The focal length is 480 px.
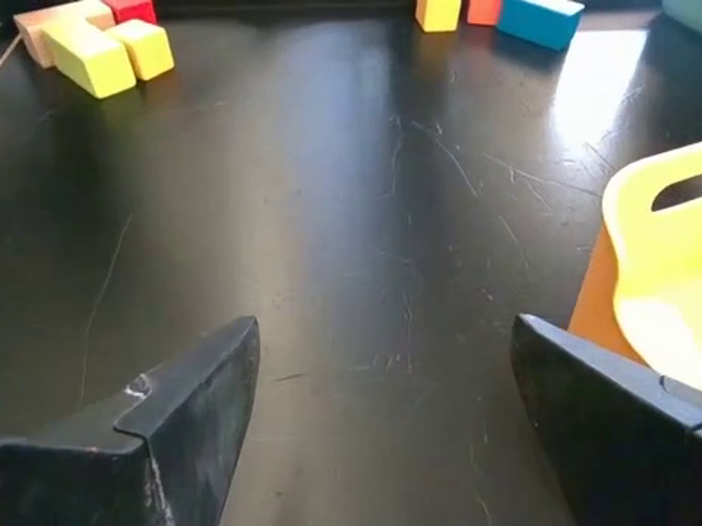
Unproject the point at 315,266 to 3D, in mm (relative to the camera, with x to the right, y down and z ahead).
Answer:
(-17, 2, 233)

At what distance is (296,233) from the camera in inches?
9.77

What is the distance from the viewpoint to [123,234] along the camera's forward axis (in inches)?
9.59

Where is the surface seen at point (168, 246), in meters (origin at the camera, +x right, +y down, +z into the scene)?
(-0.091, -0.008, 0.239)

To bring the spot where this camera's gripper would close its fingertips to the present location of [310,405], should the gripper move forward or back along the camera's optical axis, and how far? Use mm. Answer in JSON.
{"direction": "forward", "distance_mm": 75}

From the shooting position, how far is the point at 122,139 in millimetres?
300

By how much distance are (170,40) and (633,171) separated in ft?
1.231

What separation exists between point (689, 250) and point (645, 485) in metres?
0.175

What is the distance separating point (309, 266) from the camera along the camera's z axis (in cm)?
23.2

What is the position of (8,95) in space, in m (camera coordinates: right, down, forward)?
(-0.240, -0.117, 0.333)

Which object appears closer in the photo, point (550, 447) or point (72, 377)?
point (550, 447)

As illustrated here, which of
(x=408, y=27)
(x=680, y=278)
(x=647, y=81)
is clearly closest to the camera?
(x=680, y=278)

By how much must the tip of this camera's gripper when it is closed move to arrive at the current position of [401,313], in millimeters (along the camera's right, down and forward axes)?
(12, 4, 106)

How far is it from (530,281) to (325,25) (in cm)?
31.2

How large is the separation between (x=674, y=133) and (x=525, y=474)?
0.277m

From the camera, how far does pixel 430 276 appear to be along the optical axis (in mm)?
230

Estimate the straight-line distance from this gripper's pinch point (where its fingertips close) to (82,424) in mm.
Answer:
66

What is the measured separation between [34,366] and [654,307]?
0.263 metres

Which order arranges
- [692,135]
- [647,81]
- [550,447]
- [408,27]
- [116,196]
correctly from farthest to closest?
[408,27] > [647,81] > [692,135] > [116,196] > [550,447]

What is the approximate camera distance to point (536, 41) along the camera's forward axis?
1.350 ft

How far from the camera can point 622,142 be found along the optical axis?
316 millimetres

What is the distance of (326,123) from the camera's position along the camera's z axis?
0.319 metres

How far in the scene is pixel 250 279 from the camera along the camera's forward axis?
0.226 meters

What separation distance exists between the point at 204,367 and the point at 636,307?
0.196 metres

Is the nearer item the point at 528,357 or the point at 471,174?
the point at 528,357

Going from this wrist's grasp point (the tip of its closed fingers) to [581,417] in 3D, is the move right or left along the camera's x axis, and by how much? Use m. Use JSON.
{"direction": "right", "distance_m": 0.030}

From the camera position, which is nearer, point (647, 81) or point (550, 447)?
point (550, 447)
